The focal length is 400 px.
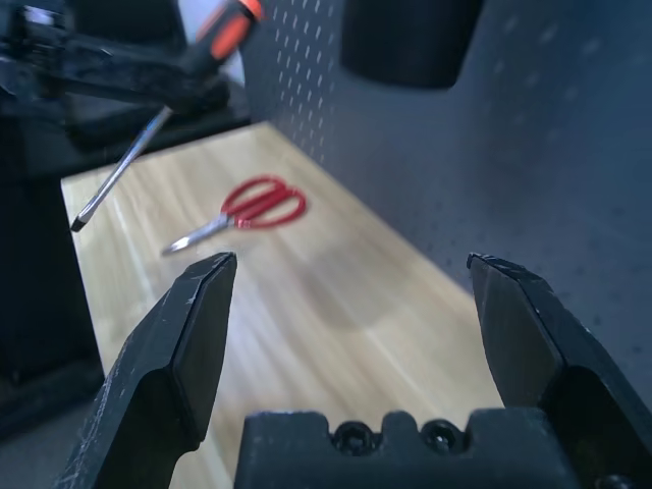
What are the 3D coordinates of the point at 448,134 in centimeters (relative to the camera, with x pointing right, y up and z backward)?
(9.4, 8.1, -30.1)

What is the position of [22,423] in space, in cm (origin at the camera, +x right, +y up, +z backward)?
(-63.3, -38.1, -83.6)

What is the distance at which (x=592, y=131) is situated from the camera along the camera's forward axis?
0.213m

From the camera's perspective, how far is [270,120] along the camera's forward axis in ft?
1.917

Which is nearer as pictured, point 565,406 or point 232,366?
point 565,406

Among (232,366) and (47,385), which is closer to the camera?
(232,366)

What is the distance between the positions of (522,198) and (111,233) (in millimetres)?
387

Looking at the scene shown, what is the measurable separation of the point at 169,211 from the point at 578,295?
0.394 metres

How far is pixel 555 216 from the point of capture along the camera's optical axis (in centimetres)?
24.9

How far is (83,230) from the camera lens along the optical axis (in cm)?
42.3

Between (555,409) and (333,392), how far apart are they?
0.215 meters

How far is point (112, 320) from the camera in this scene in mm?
333

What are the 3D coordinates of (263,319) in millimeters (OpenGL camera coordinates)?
(-49, -63, -332)

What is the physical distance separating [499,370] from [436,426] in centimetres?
5.2

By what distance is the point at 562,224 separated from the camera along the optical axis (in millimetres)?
246

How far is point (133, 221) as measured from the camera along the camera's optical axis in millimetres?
436

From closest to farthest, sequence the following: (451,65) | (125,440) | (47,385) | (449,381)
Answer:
(125,440) < (451,65) < (449,381) < (47,385)

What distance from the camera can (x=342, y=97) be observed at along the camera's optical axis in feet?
1.327

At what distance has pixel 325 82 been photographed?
42.1 cm

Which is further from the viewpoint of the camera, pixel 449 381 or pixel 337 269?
pixel 337 269

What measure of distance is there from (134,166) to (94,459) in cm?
52.5

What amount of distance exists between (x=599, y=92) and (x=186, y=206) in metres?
0.391

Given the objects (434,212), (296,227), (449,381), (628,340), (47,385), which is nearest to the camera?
(628,340)
